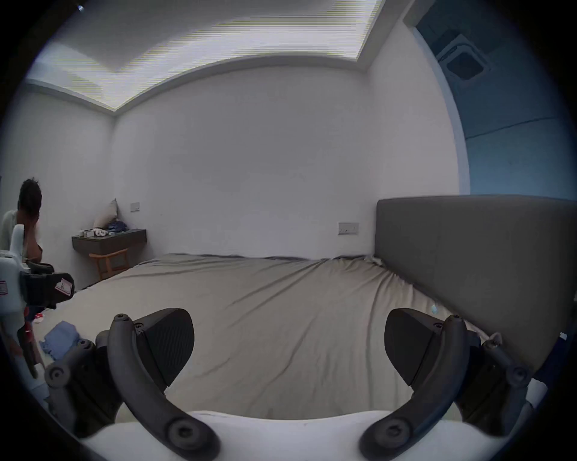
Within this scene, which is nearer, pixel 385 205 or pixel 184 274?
pixel 184 274

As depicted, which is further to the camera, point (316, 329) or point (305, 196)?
point (305, 196)

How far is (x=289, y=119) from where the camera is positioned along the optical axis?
1.258 metres

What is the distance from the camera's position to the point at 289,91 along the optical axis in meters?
1.212

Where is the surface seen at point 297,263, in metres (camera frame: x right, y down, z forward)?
(0.068, 0.249, 1.287)

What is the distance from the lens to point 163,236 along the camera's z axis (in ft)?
4.660

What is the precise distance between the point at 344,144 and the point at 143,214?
82.42 inches

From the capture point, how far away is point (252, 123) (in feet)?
4.159

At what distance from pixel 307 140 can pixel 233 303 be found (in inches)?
51.04

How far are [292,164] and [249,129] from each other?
1.620 feet

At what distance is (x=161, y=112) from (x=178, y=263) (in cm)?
163.9

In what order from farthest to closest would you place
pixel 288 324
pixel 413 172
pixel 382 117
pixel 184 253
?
pixel 184 253
pixel 382 117
pixel 413 172
pixel 288 324

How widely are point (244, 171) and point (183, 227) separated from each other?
0.769 m

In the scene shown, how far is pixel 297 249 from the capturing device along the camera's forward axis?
1417 mm

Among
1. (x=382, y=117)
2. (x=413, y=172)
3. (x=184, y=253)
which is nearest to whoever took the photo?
(x=413, y=172)

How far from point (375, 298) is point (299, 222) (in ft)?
2.765

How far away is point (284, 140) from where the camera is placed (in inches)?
50.80

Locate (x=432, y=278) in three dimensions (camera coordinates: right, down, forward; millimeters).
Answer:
(719, 235, 635)

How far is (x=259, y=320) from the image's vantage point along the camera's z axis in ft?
1.951

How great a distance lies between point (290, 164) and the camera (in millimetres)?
1320

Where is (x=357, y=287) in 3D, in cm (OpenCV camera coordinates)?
(37.5, 30.8, 84.9)

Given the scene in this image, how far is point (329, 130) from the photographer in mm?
1265

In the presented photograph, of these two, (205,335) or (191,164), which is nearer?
(205,335)
